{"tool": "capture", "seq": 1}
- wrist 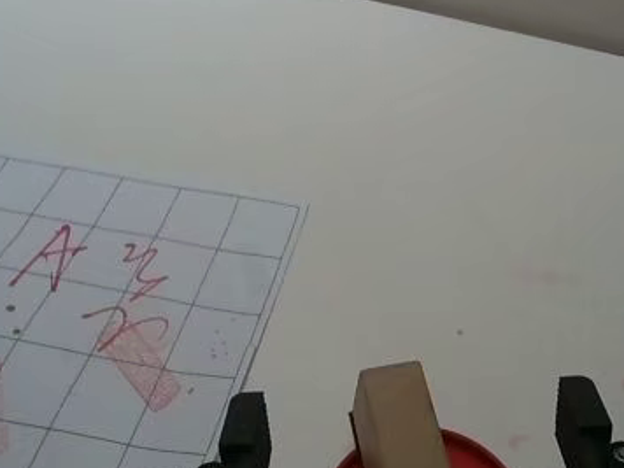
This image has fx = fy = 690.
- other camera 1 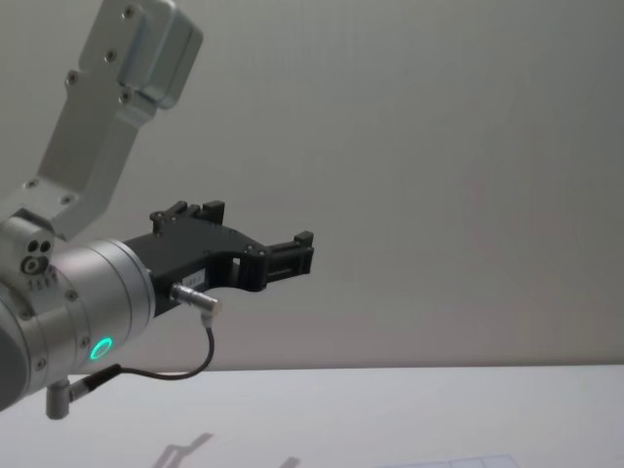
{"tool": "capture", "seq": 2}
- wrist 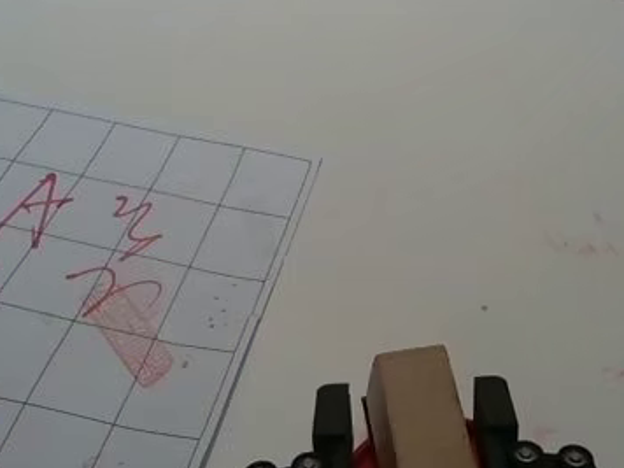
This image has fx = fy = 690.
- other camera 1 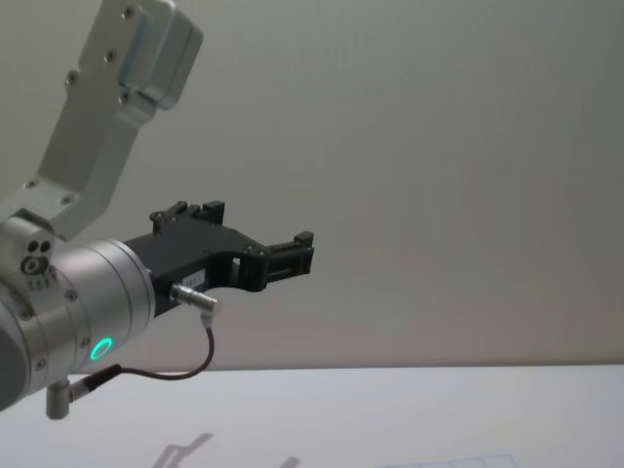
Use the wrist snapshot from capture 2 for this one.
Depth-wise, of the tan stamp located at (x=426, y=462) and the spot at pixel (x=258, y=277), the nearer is the tan stamp located at (x=426, y=462).
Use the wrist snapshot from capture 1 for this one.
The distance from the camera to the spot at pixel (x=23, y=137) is 0.31 m.
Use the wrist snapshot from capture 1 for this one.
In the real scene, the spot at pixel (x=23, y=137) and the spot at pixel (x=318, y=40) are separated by 0.15 m, point to point.
